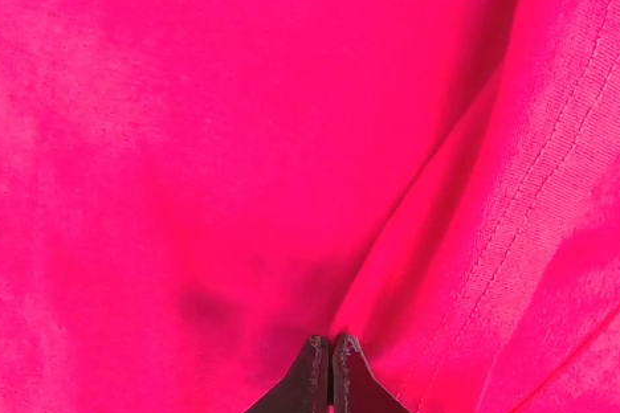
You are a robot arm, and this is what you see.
Relative to the jaws, the side-to-side position of the pink cloth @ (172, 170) is 4.8 cm to the left.
Moving straight along its axis, the tool tip reaches the level of the pink cloth after 4.2 cm.
